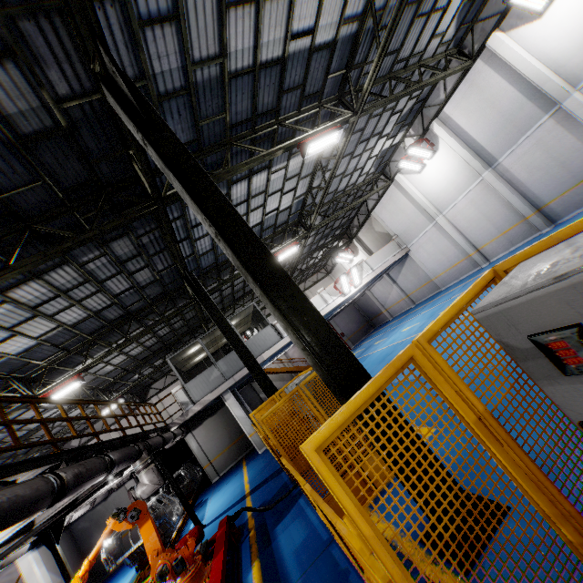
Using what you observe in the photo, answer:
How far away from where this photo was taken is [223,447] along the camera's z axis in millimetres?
18750

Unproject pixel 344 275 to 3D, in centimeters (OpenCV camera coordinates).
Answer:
(350, -105, 1914)

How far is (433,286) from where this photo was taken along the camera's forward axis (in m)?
22.6

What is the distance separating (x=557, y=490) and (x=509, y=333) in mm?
1004

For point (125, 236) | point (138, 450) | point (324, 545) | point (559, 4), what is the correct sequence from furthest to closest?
point (559, 4) > point (125, 236) > point (138, 450) > point (324, 545)

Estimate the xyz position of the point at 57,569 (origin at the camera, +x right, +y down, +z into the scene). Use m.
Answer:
(-11.12, 13.25, 13.88)

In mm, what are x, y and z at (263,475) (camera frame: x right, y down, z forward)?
(-1084, 7163, 11375)

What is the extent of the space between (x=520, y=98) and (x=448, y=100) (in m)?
3.20

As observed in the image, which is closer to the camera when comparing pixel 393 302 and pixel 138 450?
pixel 138 450

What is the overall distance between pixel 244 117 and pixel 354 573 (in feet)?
34.3

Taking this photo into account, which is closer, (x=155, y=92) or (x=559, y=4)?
(x=155, y=92)

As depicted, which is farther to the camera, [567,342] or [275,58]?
[275,58]

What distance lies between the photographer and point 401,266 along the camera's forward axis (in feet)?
79.3

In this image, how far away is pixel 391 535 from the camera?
400 centimetres

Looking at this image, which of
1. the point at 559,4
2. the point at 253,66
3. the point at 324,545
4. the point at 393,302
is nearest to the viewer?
the point at 324,545

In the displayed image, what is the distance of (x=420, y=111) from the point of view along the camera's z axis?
16.1 metres

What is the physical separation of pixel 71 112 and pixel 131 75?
1417 millimetres

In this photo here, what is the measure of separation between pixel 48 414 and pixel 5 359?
9136 mm

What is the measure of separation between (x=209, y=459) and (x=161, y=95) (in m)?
19.2

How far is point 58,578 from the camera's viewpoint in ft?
44.7

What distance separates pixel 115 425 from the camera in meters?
25.0

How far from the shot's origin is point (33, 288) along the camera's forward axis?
881cm

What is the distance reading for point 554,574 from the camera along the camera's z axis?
2385mm
